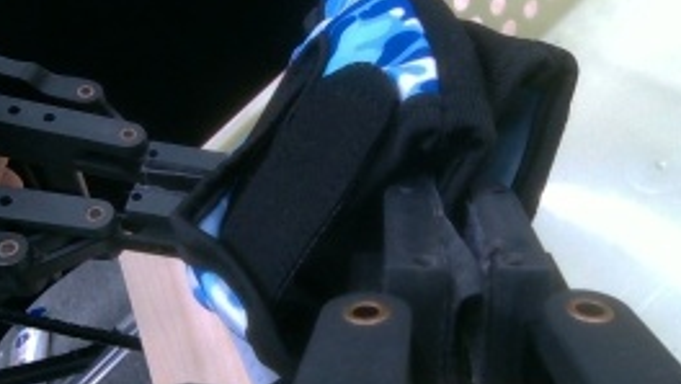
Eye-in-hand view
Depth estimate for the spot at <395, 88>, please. 10.2 centimeters
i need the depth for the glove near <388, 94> 10.0 centimeters
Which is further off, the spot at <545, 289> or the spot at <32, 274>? the spot at <32, 274>
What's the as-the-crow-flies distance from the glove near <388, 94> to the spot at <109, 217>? 10.7 centimeters
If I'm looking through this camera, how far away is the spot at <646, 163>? 21.4 centimeters
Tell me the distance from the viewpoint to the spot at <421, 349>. 7.5 centimeters
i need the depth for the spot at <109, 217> 17.1 centimeters
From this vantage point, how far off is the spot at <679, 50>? 23.1 centimeters
